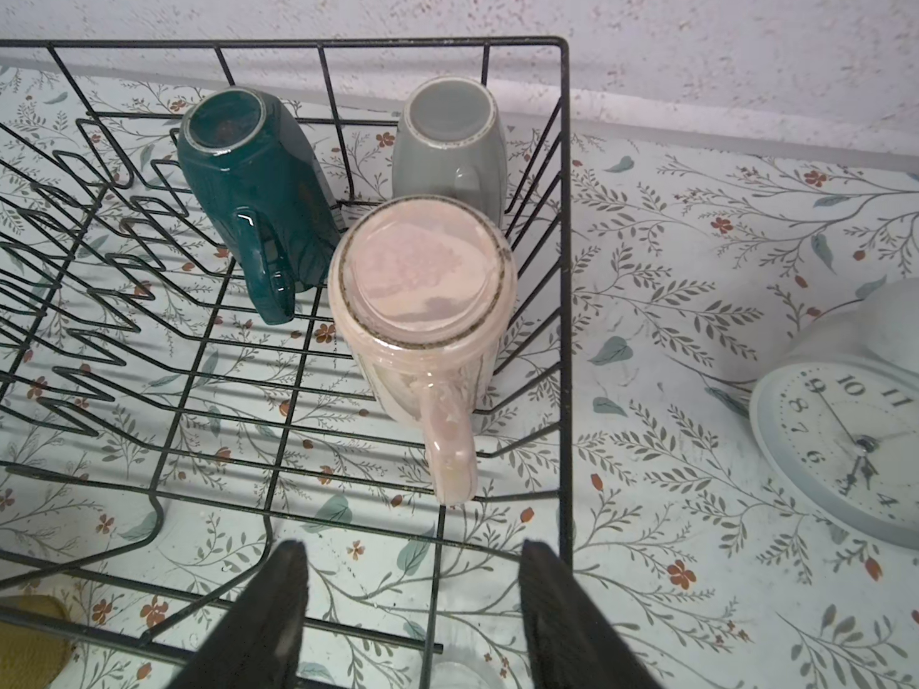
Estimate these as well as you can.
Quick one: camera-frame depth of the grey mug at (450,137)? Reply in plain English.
Around 23.4 cm.
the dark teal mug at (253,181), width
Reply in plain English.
That'd be about 7.4 cm.
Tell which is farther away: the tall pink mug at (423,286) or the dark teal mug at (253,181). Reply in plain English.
The dark teal mug is further away.
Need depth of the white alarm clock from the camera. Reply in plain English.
The white alarm clock sits about 20.8 cm away.
